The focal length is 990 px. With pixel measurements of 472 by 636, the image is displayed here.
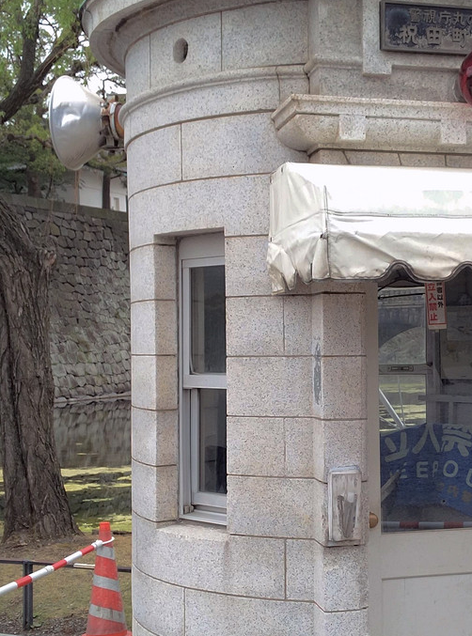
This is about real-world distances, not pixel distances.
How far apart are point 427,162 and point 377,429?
4.25ft

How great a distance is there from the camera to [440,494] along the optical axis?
4811mm

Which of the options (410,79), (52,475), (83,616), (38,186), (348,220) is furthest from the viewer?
(38,186)

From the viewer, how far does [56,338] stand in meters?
38.1

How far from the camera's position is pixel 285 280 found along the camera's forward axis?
4.24 m

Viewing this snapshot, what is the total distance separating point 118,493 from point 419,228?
45.3 ft

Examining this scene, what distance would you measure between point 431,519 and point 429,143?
1819 mm

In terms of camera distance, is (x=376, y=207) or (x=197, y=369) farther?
(x=197, y=369)

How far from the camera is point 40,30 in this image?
12860mm

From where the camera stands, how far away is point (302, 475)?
15.2 ft

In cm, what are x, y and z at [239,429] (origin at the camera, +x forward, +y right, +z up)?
(477, 2, -54)

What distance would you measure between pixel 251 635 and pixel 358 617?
605mm

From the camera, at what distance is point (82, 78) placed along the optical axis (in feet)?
46.8

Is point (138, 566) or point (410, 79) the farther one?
point (138, 566)

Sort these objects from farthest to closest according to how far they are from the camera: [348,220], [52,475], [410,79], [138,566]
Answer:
[52,475] > [138,566] > [410,79] > [348,220]

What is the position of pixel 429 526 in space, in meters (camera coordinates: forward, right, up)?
(4.78, 0.95, -1.03)

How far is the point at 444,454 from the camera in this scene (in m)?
4.84

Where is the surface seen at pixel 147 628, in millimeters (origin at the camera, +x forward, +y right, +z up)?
(5300, -468, -1654)

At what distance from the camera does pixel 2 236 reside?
496 inches

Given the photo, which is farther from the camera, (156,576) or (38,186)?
(38,186)

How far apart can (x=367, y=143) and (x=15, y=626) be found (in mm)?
5952

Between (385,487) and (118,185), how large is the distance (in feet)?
164

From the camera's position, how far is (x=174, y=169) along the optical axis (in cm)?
514
